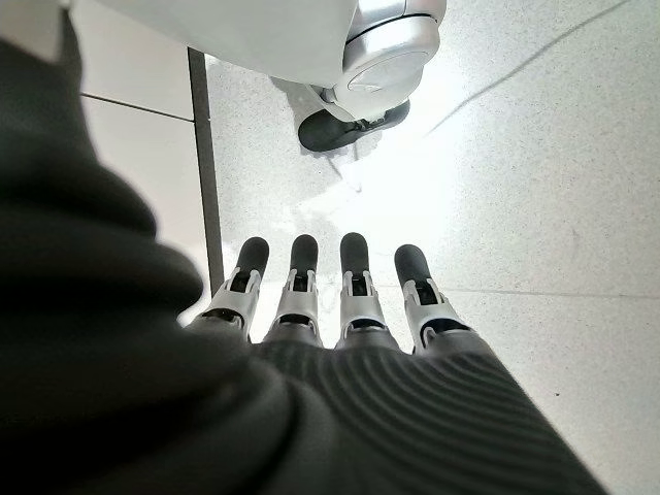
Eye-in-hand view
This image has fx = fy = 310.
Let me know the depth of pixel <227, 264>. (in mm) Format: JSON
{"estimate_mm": 646}
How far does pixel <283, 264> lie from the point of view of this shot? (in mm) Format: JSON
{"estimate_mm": 633}
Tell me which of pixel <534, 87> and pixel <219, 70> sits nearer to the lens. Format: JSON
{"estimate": "pixel <534, 87>"}
